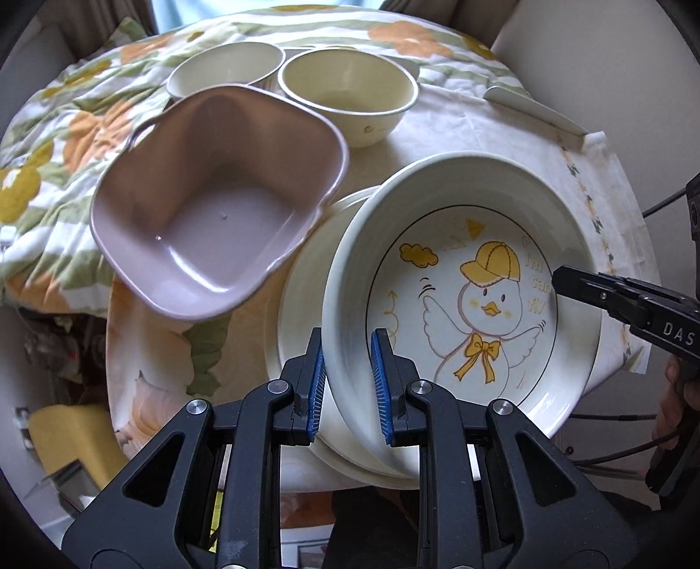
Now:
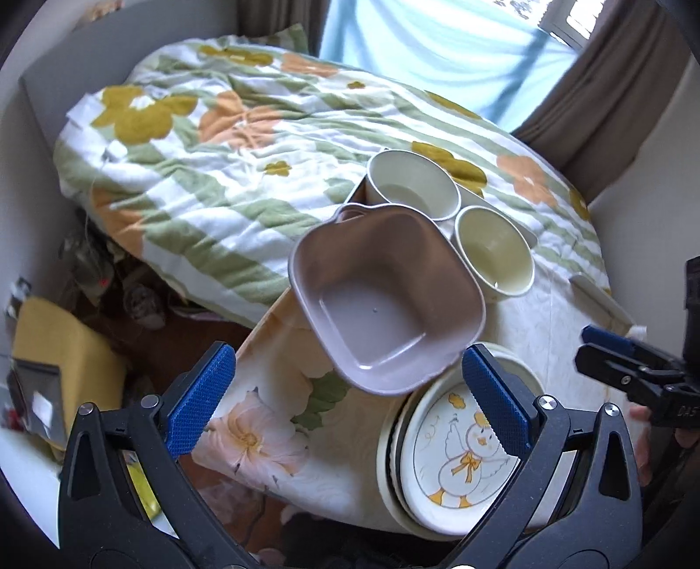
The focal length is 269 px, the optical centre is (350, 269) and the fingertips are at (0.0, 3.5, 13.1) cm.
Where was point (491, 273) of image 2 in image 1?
[361, 110]
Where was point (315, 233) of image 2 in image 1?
[111, 174]
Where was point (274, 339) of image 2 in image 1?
[134, 309]
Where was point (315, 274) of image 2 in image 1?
[144, 219]
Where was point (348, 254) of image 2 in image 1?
[170, 176]
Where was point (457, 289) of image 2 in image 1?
[306, 139]
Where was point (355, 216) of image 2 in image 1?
[150, 130]
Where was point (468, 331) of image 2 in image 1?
[331, 175]
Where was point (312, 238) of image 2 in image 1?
[111, 182]
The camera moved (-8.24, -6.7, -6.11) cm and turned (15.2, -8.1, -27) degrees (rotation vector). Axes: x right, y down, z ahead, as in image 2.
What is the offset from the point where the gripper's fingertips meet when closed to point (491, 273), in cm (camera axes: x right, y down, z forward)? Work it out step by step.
Match in image 1: (361, 110)
Lens distortion: too large to triangulate
Depth by eye ≈ 31.8 cm
Right of the camera ≈ 18.5 cm
Down from the camera ≈ 0.5 cm
Offset = (right, down, depth) - fingertips = (18.5, 0.5, 31.8) - (0.0, 3.5, 13.1) = (18.5, -3.0, 18.7) cm
Between the fingers? no
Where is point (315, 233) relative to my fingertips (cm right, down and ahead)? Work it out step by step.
Match in image 1: (111, 174)
Lens distortion: too large to triangulate
Depth by eye ≈ 23.6 cm
Right of the camera = (x - centre x) × depth / focal length = (315 - 350) × 23.6 / 269 = -3.1 cm
Down from the camera = (y - centre y) × depth / focal length = (233 - 269) × 23.6 / 269 = -3.2 cm
Offset = (right, down, depth) - fingertips = (-3.1, -3.2, 23.6) - (0.0, 3.5, 13.1) = (-3.1, -6.7, 10.5) cm
Between the fingers? no
